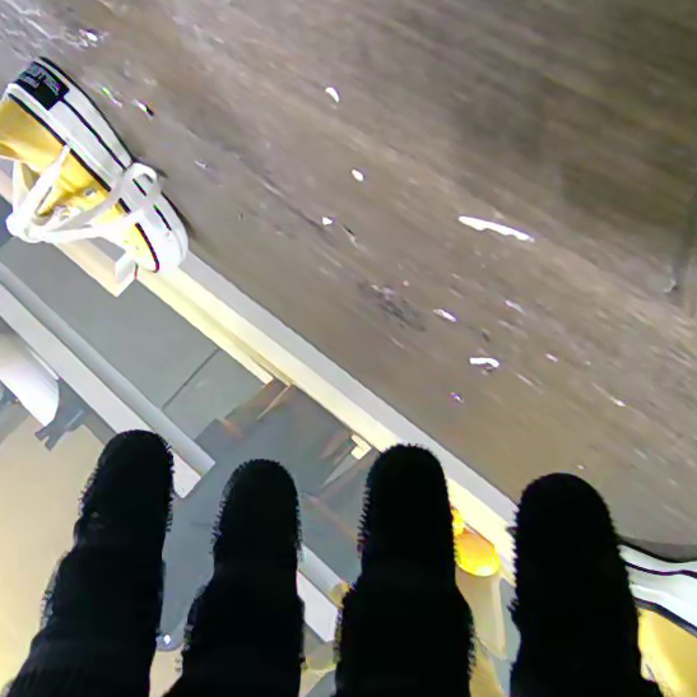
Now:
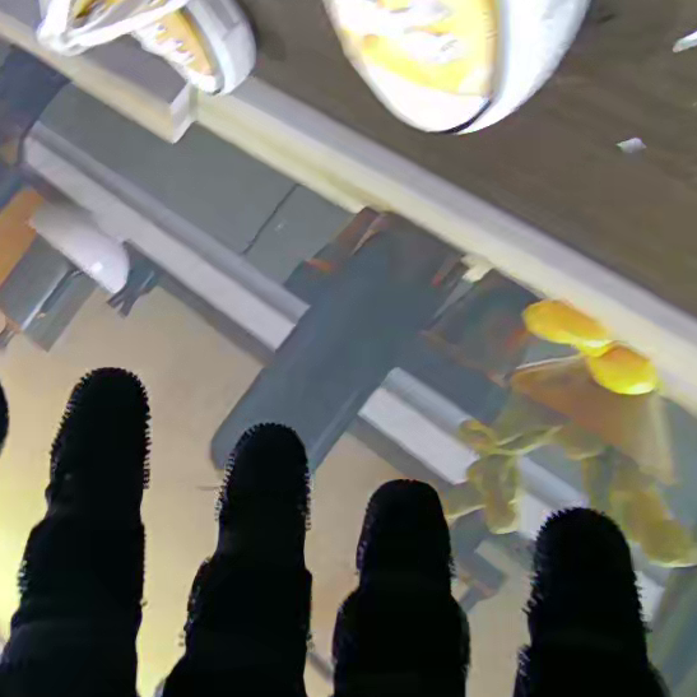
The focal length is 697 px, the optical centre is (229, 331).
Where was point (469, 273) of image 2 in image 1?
[354, 450]
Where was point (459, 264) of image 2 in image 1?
[347, 441]
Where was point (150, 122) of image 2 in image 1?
[96, 273]
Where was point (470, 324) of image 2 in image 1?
[349, 497]
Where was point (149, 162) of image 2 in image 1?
[90, 309]
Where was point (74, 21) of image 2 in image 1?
[37, 218]
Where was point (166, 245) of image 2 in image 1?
[96, 388]
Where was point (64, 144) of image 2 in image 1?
[14, 281]
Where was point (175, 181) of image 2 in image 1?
[110, 330]
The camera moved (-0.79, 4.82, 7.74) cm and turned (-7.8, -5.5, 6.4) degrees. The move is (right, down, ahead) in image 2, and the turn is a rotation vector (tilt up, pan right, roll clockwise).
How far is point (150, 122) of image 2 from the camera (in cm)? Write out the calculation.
In image 1: (96, 273)
Lens distortion: small
Without the rotation = (96, 273) rotated by (7.8, 5.5, -6.4) degrees = (151, 189)
Shift in y = 189 - 122 = 67 px
Pixels from centre = 189 - 331 = -142 px
Depth = (focal length · move down - pixels from centre · move ahead) / shift = (697 · 4.82 - (-142) · 7.74) / 67 = (3359.54 - (-1099.08)) / 67 = 4458.62 / 67 = 66.5 cm
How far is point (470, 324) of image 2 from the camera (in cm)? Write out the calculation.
In image 1: (349, 497)
Lens distortion: small
Without the rotation = (349, 497) rotated by (7.8, 5.5, -6.4) degrees = (429, 384)
Shift in y = 384 - 324 = 60 px
Pixels from centre = 384 - 331 = 53 px
Depth = (focal length · move down - pixels from centre · move ahead) / shift = (697 · 4.82 - 53 · 7.74) / 60 = (3359.54 - 410.22) / 60 = 2949.32 / 60 = 49.2 cm
